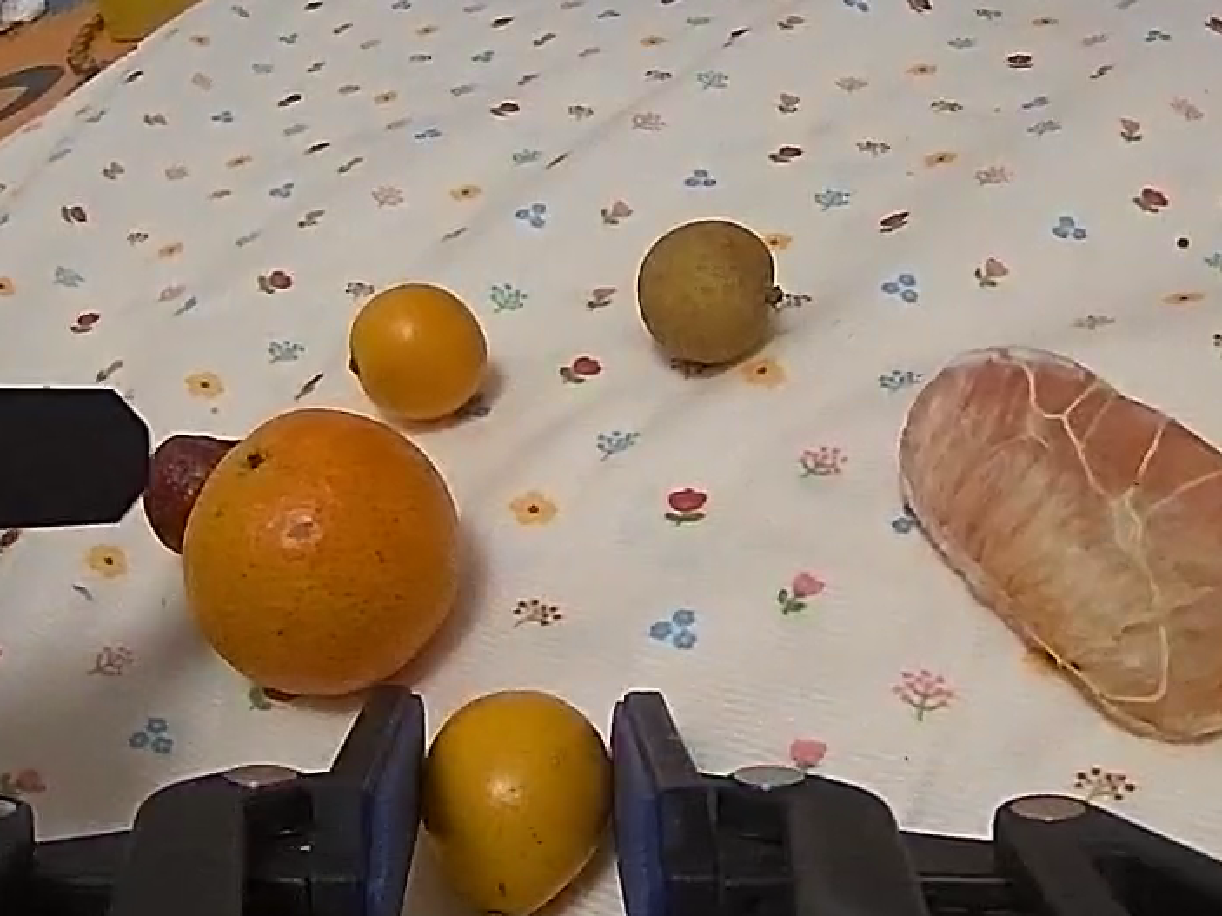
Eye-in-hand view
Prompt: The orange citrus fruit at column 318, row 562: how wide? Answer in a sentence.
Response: The physical width of the orange citrus fruit at column 318, row 562 comes out to 4.1 centimetres.

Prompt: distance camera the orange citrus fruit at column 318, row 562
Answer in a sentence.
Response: Looking through the camera, the orange citrus fruit at column 318, row 562 is about 17.9 centimetres away.

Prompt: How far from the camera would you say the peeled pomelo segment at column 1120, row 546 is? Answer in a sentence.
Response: The range from the camera to the peeled pomelo segment at column 1120, row 546 is 16.2 centimetres.

